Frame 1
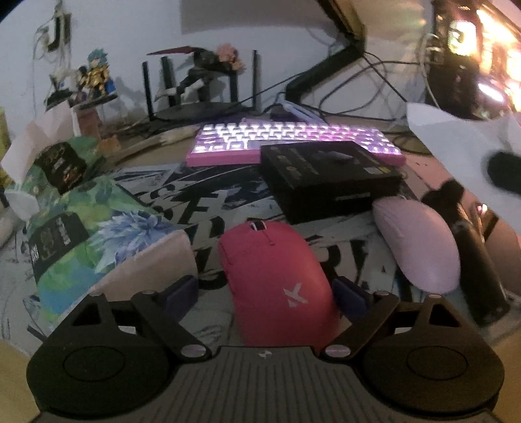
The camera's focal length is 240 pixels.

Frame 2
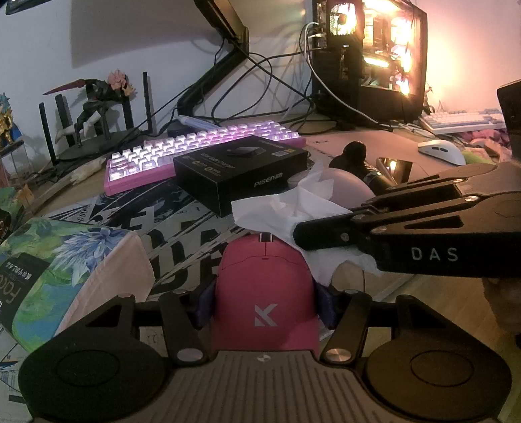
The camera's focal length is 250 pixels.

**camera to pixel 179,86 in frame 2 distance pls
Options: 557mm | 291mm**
557mm

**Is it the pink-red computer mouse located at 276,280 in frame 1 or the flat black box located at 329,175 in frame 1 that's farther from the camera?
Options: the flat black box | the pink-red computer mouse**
the flat black box

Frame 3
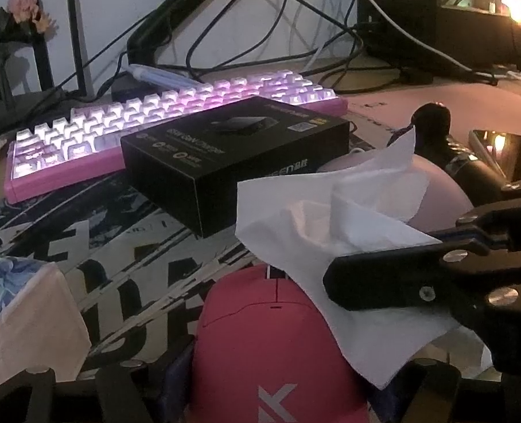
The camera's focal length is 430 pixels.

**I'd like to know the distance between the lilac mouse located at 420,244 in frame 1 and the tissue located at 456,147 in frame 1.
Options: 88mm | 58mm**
88mm

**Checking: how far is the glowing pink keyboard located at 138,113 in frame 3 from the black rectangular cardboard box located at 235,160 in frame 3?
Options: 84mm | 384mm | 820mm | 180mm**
180mm

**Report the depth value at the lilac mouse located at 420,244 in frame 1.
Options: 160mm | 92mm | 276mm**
160mm

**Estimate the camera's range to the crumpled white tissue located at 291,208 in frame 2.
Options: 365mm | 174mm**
174mm

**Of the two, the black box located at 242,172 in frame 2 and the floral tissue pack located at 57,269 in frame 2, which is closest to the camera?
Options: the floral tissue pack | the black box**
the floral tissue pack

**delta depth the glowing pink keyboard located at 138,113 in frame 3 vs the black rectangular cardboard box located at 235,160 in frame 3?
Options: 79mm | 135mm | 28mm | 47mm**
135mm

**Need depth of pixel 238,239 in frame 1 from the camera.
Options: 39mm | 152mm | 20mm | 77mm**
152mm

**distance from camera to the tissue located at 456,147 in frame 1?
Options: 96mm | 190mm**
96mm

